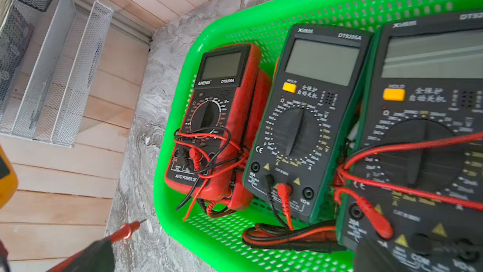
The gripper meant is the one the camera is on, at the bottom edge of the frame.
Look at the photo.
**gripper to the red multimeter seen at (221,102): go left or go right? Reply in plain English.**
With respect to the fingers, the red multimeter seen at (221,102) is located on the left.

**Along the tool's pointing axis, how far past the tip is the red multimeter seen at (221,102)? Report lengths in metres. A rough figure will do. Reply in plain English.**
The forward distance from the fingertips along the gripper's axis to the red multimeter seen at (221,102) is 0.22 metres.

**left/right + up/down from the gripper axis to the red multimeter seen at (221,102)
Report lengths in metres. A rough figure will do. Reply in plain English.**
The sideways and vertical offset from the gripper's axis to the red multimeter seen at (221,102) is 0.02 metres to the left and 0.05 metres down.

